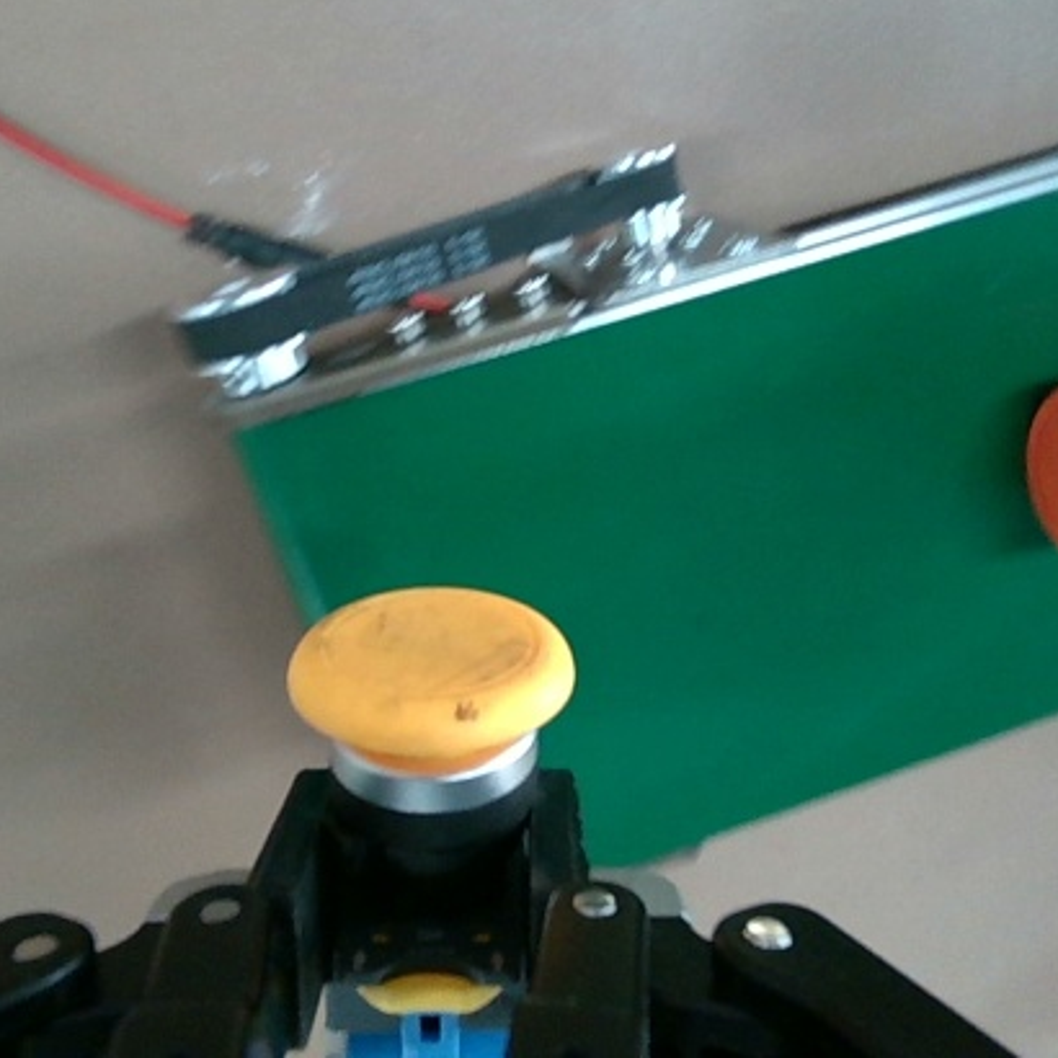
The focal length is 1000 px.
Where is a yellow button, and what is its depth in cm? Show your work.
Pixel: (424, 682)
Endpoints: (290, 681), (571, 681)
Size in the image = 571 - 290 = 281 px
Real size ~ 3.7 cm
Depth = focal length * real size / size in the image = 1000 * 3.7 / 281 = 13.2 cm
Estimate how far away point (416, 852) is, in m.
0.130
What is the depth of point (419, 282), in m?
0.217
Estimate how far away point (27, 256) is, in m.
0.256
